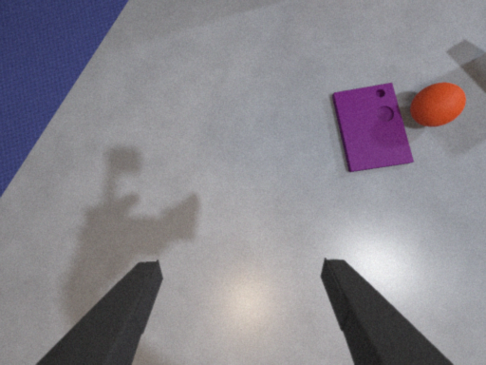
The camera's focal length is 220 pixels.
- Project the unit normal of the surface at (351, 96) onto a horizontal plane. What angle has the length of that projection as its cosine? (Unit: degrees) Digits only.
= 90
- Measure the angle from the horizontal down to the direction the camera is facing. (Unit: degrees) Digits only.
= 80
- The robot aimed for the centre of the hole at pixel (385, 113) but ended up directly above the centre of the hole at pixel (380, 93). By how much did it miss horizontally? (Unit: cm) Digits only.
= 3
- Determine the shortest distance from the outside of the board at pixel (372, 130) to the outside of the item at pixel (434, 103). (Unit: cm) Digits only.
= 1
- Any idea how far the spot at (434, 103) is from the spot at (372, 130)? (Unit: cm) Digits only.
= 7
